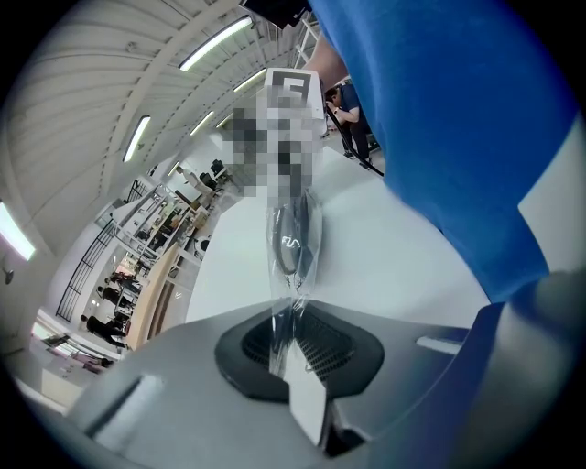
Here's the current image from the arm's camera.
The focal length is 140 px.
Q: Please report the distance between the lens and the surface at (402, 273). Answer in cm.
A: approx. 13.8 cm
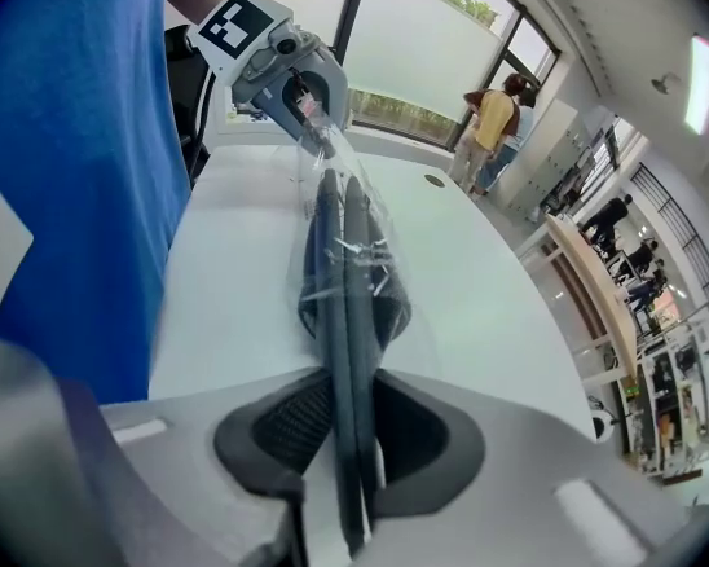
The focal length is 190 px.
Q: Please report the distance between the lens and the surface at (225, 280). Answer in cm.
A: approx. 17.7 cm
